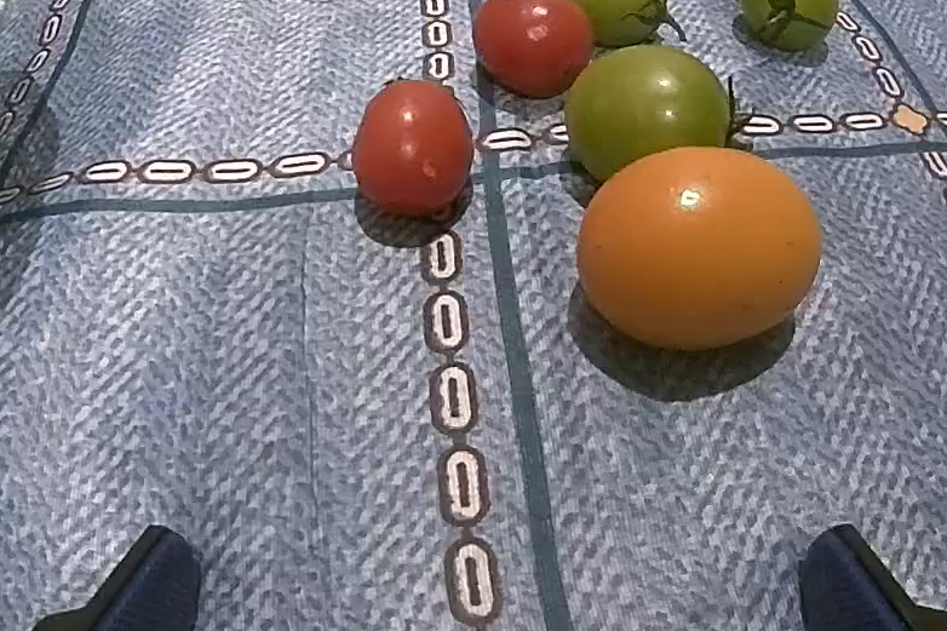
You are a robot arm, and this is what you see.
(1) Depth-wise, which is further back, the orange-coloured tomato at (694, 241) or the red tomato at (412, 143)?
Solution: red tomato
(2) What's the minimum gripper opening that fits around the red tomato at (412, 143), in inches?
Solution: 0.9
